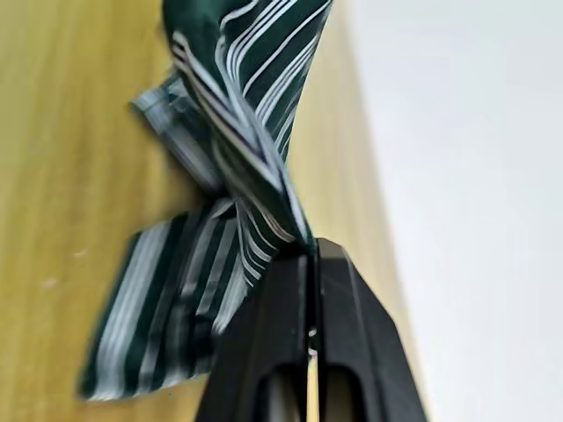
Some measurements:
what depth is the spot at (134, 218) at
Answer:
roughly 178 mm
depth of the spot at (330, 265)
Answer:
roughly 69 mm
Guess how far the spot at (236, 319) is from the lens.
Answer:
roughly 63 mm
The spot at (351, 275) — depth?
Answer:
roughly 68 mm
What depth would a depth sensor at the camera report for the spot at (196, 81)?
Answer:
roughly 75 mm
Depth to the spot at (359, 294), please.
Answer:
roughly 64 mm
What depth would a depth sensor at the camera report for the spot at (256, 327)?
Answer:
roughly 60 mm
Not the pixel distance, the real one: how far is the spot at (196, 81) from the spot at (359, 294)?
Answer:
roughly 72 mm
